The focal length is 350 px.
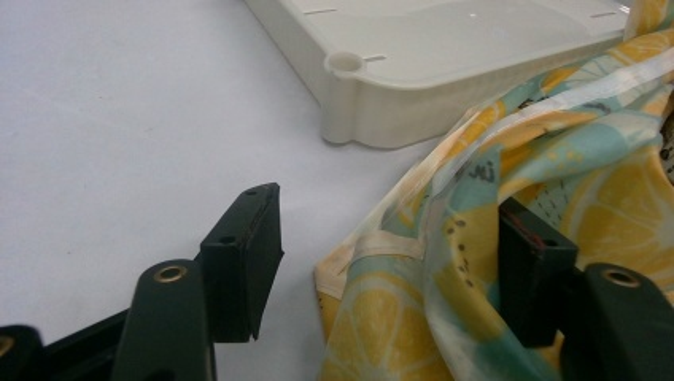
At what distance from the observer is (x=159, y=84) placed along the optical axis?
17.6 cm

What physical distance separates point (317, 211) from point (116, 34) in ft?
0.56

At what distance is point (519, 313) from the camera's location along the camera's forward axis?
0.07 m

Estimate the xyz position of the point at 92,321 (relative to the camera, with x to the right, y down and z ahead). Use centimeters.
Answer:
(-7.4, 4.0, 10.3)

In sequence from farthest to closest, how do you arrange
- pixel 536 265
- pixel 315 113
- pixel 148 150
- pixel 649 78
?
pixel 315 113, pixel 148 150, pixel 649 78, pixel 536 265

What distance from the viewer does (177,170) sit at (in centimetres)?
14.2

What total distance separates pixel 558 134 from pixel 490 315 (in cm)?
4.6

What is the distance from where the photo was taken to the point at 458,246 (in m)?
0.07

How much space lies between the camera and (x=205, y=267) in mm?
70

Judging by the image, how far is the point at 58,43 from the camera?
191 millimetres

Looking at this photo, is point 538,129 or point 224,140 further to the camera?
point 224,140

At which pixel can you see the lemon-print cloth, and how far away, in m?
(472, 234), 0.070 m

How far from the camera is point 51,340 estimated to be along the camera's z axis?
95mm

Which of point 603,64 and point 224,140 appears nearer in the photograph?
point 603,64

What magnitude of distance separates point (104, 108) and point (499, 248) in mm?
177

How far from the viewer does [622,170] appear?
3.17 inches

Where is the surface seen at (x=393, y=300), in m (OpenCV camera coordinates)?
(0.011, 0.022, 0.070)

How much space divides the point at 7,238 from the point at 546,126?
168 mm
